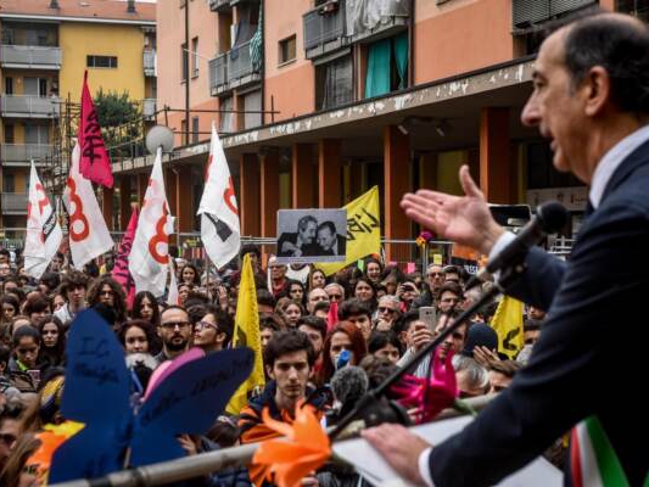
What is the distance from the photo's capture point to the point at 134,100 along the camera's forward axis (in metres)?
68.5

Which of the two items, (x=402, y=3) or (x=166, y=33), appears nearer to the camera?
(x=402, y=3)

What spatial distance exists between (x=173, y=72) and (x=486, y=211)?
139ft

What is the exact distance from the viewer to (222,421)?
5851 millimetres

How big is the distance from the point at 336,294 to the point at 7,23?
58.3 m

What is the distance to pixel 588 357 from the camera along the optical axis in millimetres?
2083

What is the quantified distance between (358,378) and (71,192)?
11.1m

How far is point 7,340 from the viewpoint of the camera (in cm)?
1072

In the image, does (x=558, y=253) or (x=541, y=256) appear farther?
(x=558, y=253)

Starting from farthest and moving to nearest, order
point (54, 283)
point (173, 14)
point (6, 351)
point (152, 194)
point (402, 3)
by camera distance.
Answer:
point (173, 14), point (402, 3), point (54, 283), point (152, 194), point (6, 351)

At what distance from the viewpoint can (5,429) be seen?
5859 millimetres

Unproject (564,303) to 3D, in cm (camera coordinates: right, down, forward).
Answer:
(45, 11, 213)

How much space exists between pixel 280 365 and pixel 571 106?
4332 millimetres

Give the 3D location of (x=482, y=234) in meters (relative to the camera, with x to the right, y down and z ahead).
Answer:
(0.39, -0.02, 2.85)

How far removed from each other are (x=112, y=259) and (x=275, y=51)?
1174 centimetres

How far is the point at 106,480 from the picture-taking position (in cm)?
231

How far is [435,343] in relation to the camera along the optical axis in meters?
2.57

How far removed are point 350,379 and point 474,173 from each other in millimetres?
23348

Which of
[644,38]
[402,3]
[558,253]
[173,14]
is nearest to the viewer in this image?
[644,38]

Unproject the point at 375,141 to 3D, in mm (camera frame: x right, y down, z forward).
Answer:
(1215, -2416, 27195)

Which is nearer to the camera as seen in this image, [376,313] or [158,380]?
[158,380]

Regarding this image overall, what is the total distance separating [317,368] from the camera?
791cm

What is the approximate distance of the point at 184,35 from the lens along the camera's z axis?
4276cm
